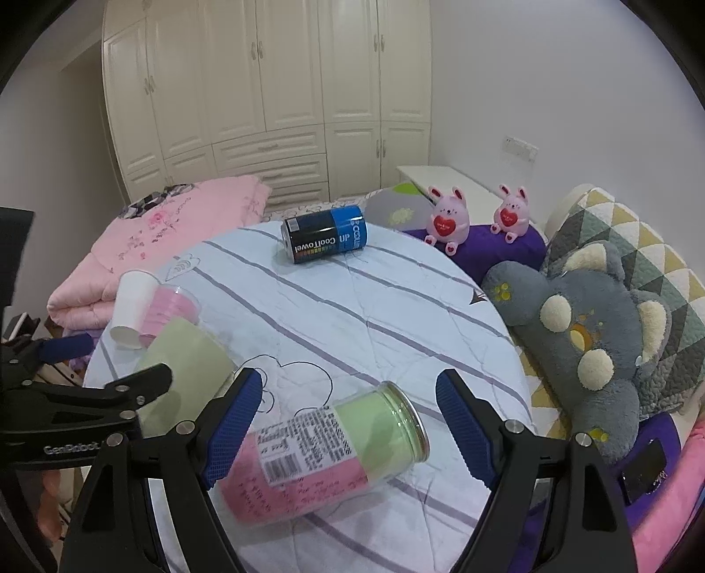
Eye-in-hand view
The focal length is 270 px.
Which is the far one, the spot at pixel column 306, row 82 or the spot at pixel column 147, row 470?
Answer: the spot at pixel column 306, row 82
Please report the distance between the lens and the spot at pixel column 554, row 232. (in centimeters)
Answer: 65cm
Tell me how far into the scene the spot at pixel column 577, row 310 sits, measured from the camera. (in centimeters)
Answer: 47cm
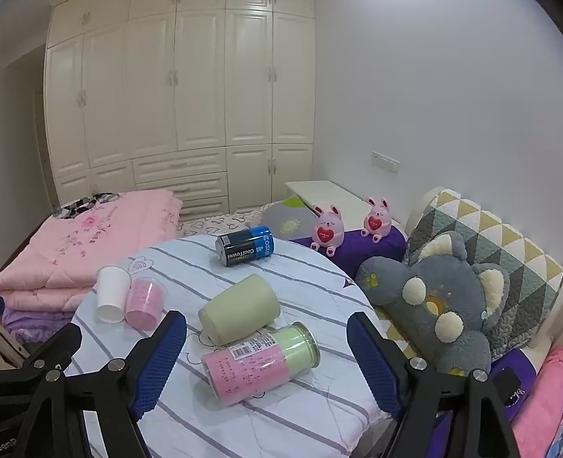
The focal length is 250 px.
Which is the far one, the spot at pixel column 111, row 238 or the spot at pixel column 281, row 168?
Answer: the spot at pixel column 281, row 168
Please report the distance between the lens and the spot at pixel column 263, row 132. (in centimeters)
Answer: 197cm
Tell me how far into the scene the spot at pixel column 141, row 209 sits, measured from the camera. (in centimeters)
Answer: 118cm
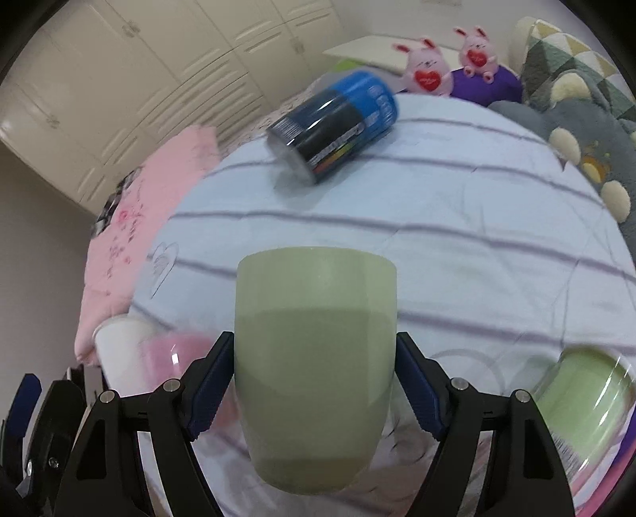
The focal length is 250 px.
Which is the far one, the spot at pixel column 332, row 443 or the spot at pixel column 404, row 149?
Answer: the spot at pixel column 404, row 149
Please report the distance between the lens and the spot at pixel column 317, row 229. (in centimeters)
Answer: 19cm
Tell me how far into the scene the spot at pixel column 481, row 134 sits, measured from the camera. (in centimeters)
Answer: 16cm
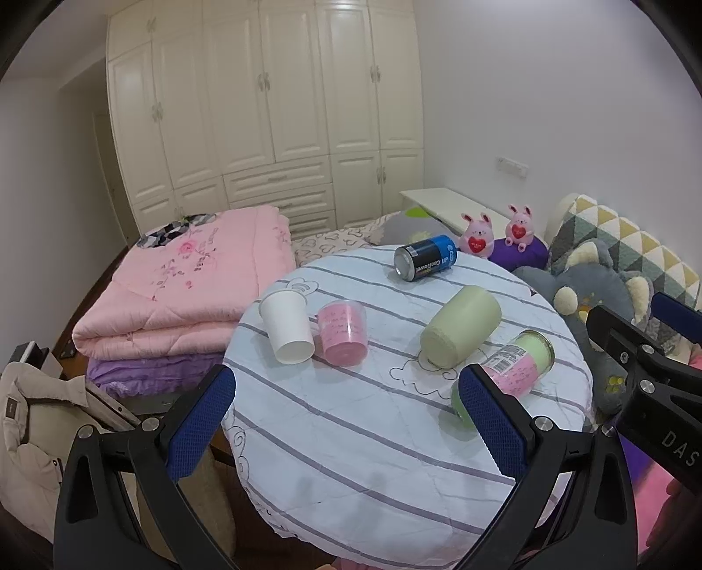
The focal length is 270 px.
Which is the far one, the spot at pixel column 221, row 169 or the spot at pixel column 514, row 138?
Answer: the spot at pixel column 221, row 169
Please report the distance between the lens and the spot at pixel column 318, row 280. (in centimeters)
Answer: 50cm
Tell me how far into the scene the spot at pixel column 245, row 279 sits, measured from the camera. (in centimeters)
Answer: 87cm
